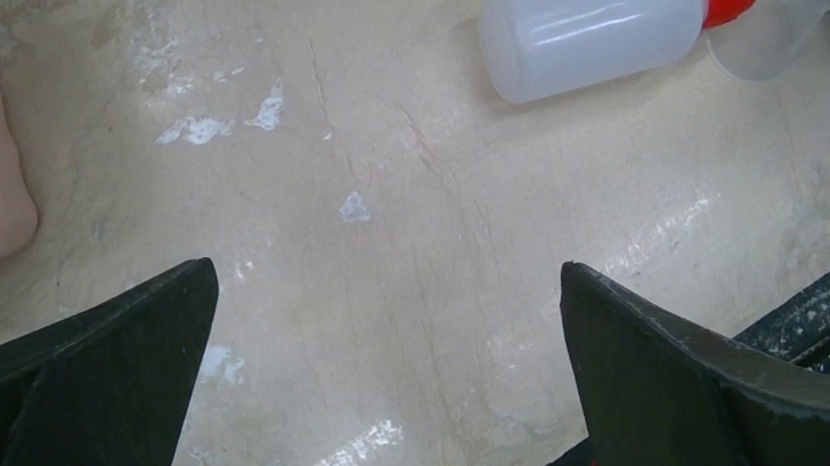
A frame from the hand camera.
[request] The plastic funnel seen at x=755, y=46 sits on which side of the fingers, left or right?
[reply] Confirmed: right.
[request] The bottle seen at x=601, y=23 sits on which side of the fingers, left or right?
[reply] Confirmed: right.
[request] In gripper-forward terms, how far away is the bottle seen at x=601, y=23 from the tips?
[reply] Estimated 16.2 cm.
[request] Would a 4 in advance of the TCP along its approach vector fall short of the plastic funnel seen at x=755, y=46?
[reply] yes
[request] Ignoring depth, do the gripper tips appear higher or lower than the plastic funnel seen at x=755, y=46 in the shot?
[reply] In the shot, the gripper tips appear lower than the plastic funnel seen at x=755, y=46.
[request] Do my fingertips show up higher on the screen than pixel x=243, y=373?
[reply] Yes.
